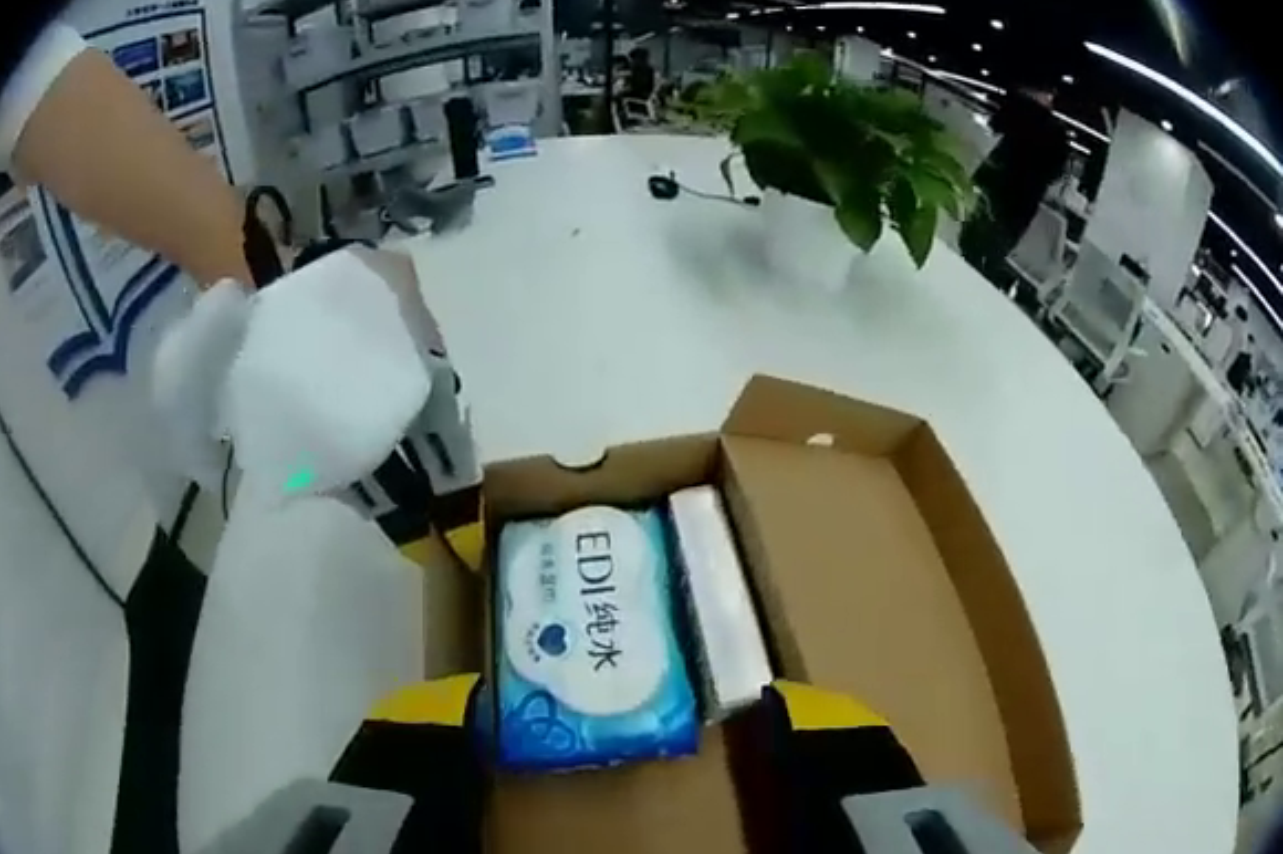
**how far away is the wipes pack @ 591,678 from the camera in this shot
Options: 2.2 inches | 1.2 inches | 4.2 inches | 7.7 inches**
7.7 inches

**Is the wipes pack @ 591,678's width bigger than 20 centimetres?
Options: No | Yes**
No

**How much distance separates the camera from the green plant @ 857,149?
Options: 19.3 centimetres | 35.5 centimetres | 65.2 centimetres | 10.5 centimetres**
35.5 centimetres

